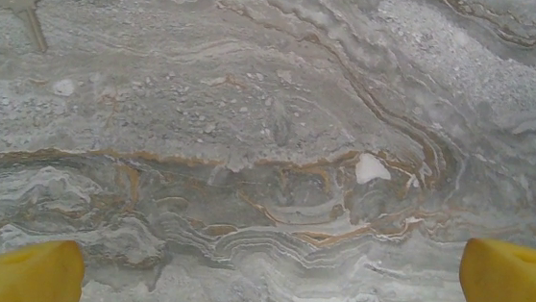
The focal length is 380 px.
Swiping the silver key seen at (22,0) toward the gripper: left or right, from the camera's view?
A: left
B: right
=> B
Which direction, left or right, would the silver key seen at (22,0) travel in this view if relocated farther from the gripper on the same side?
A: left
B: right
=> A
